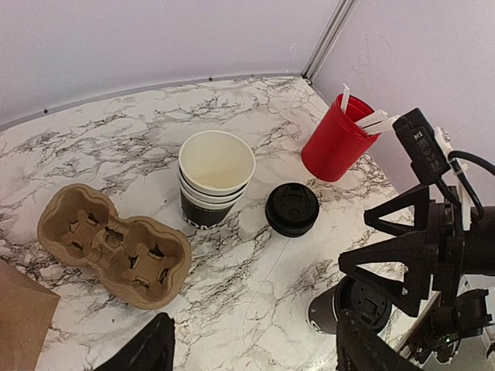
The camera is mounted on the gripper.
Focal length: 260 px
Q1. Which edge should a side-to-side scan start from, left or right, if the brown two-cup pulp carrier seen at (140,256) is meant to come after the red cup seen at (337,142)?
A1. Right

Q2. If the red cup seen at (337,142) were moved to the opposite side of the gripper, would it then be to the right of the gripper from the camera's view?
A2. No

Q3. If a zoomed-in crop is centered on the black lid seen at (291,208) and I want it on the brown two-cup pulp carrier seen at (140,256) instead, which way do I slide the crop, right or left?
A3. Left

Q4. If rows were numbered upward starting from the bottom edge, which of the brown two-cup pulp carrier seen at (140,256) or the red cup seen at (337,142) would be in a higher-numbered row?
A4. The red cup

